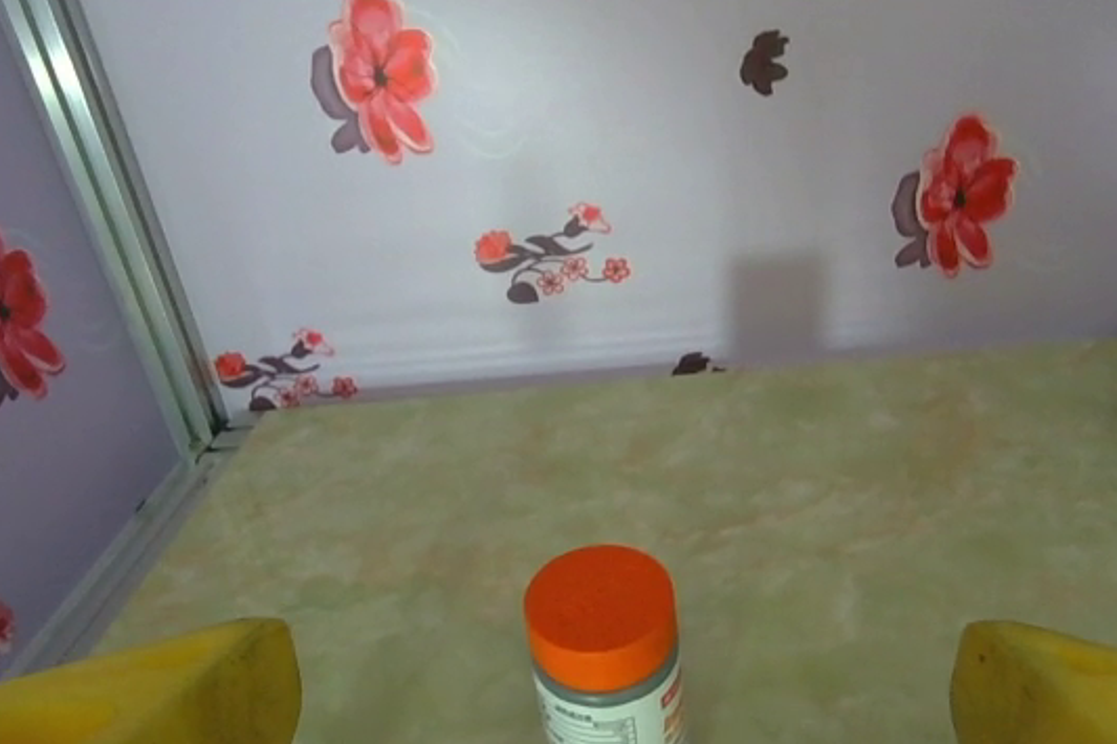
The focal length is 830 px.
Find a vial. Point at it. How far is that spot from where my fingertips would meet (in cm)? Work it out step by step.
Where the fingertips would meet: pixel (623, 611), depth ~ 9.5 cm
Vial: pixel (606, 690), depth ~ 26.5 cm
Ahead = object depth - fingertip depth = 26.5 - 9.5 = 17.0 cm
Right of the fingertips ~ -0.4 cm
Down from the fingertips ~ 7.9 cm
Distance = sqrt(ahead**2 + right**2 + down**2) = sqrt(17.0**2 + (-0.4)**2 + 7.9**2) = 18.8 cm
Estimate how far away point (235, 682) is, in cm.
8.1
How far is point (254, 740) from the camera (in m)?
0.085
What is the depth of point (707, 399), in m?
0.600
